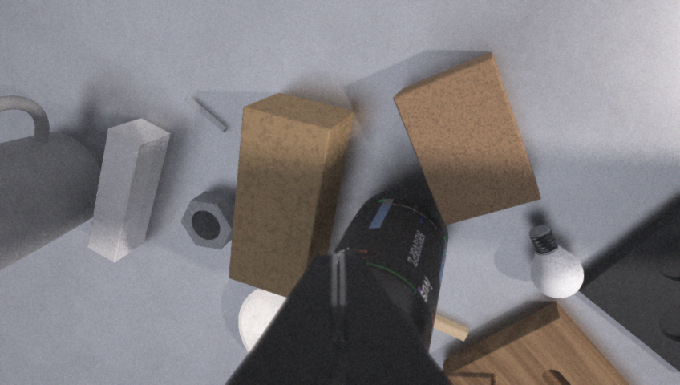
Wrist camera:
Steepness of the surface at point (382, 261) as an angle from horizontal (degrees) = 90 degrees
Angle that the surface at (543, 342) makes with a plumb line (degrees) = 90 degrees
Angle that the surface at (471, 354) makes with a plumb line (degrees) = 0 degrees
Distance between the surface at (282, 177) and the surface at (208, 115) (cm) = 9.7 cm
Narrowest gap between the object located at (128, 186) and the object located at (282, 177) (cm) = 8.5 cm
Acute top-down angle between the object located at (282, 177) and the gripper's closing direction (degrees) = 80 degrees
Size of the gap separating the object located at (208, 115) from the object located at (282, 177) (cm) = 3.7 cm
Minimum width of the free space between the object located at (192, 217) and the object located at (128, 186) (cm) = 3.7 cm
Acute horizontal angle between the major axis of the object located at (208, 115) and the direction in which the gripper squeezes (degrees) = 37 degrees
